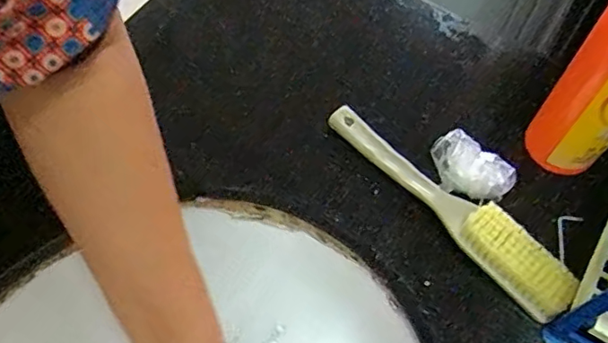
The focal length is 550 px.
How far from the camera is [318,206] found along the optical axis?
449 mm

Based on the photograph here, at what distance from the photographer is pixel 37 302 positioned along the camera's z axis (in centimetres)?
56.7

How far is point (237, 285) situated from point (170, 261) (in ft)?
0.620

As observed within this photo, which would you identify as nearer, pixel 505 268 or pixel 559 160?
pixel 505 268

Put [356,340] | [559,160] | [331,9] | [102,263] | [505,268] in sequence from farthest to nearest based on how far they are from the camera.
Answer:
[331,9] → [356,340] → [559,160] → [505,268] → [102,263]

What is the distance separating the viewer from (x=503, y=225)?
15.63 inches

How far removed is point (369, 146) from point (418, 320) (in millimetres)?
143

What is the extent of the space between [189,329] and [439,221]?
0.661 ft

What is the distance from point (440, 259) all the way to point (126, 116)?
24.8cm

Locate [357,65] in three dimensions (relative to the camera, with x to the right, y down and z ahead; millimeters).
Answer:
(52, -102, 534)

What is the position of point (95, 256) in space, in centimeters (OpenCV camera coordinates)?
(-13.5, 5.5, 35.5)

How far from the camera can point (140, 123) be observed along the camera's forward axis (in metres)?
0.346

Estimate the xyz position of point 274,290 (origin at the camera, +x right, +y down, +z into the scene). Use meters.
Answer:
(-0.028, 0.114, 0.528)

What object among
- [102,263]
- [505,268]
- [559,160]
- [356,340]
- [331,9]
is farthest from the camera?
[331,9]

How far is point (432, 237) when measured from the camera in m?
0.424

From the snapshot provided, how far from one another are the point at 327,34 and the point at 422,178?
190 mm

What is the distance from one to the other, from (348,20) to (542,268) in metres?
0.299

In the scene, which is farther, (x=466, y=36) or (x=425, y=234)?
(x=466, y=36)

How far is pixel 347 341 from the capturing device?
50.5cm

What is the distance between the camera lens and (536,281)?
0.382m

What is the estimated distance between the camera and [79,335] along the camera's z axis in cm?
56.8

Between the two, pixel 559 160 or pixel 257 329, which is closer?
pixel 559 160

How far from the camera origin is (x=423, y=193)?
0.436 m
